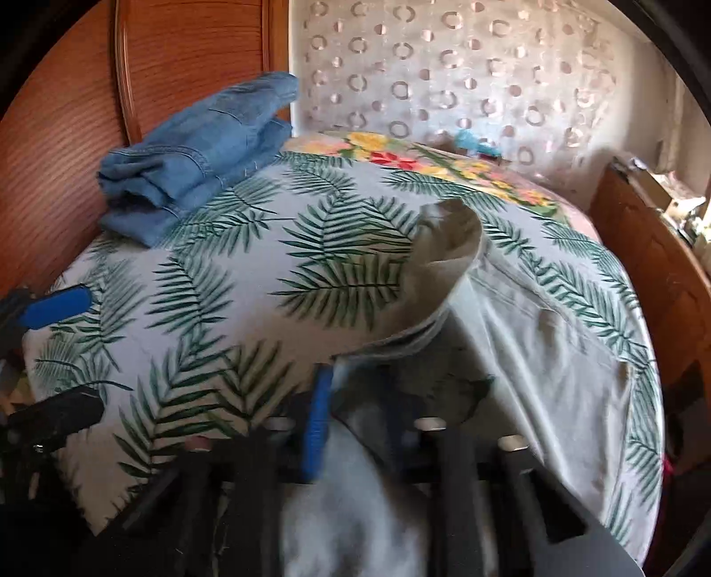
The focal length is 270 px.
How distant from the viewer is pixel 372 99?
5.200 ft

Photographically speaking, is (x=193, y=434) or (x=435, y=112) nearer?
(x=193, y=434)

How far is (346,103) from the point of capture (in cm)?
167.5

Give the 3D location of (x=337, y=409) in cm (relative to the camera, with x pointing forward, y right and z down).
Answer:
(11.7, -0.7, 4.7)

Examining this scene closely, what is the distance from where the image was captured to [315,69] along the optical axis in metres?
1.510

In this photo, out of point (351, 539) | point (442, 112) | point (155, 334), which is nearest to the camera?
point (351, 539)

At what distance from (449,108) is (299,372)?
2000 millimetres

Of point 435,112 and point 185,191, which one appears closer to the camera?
point 185,191

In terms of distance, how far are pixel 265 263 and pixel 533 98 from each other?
6.554ft

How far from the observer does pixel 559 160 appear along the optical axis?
130.0 cm

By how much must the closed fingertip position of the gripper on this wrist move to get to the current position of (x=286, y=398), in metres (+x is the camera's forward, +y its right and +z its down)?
(0.004, -0.035, 0.012)

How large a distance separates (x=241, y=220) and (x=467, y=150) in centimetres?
177.5

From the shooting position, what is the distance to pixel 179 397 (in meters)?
0.127

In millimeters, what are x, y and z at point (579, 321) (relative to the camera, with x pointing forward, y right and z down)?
(165, 179, 14)

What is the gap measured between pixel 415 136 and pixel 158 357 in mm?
2064

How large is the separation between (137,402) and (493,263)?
0.269 meters

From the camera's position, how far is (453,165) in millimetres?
1023

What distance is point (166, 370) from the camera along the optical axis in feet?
0.451

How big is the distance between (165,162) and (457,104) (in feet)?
6.295

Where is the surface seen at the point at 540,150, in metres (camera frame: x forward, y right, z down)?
(1.329, 1.260, -1.035)

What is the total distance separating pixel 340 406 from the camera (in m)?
0.118

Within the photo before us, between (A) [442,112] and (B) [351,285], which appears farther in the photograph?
(A) [442,112]

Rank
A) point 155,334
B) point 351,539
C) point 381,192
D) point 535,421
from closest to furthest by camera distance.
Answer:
point 351,539 < point 535,421 < point 155,334 < point 381,192

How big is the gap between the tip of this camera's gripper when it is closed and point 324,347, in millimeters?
33

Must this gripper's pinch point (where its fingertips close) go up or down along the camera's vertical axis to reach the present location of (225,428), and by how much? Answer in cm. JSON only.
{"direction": "down", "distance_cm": 2.7}

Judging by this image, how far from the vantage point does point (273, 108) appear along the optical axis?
272mm

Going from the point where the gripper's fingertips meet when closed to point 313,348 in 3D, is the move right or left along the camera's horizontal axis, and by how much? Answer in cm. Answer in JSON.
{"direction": "left", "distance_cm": 2.4}
